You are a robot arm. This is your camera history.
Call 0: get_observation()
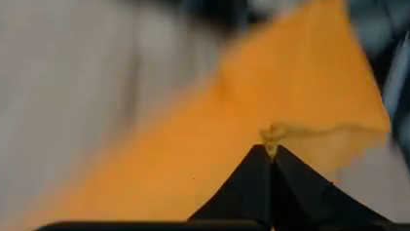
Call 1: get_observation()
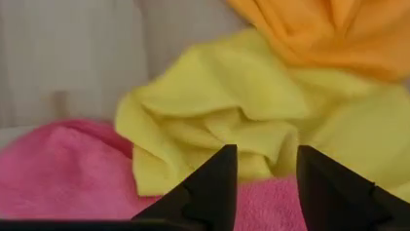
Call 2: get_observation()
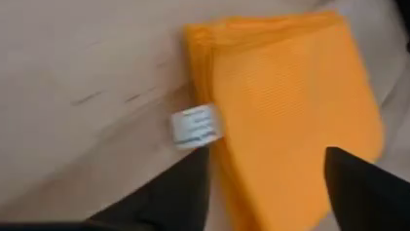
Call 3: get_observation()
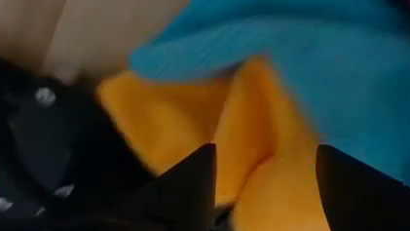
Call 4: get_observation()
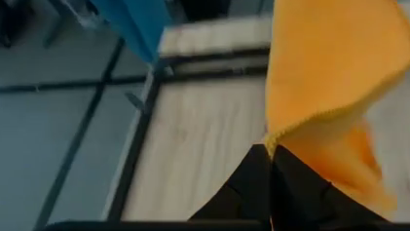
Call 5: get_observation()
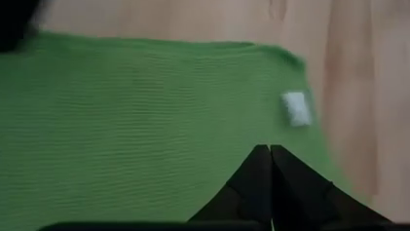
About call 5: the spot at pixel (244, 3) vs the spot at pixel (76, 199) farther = spot at pixel (244, 3)
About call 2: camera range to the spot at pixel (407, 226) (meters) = 0.058
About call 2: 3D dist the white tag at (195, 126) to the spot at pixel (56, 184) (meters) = 0.070
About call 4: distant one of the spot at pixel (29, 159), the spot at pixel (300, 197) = spot at pixel (29, 159)
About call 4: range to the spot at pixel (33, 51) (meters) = 2.709
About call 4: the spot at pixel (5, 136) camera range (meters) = 2.215
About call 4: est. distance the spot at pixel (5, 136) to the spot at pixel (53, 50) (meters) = 0.774
